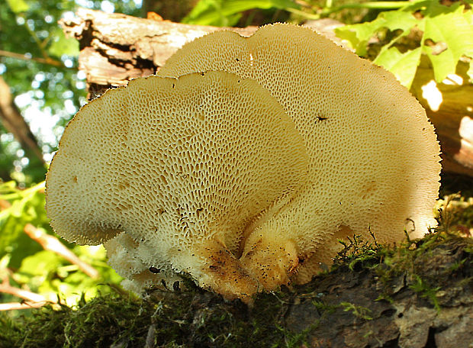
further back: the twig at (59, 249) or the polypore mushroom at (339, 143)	twig
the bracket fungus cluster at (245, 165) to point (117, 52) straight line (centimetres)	7.2
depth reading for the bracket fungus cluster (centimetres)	10.2
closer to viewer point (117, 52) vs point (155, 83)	point (155, 83)
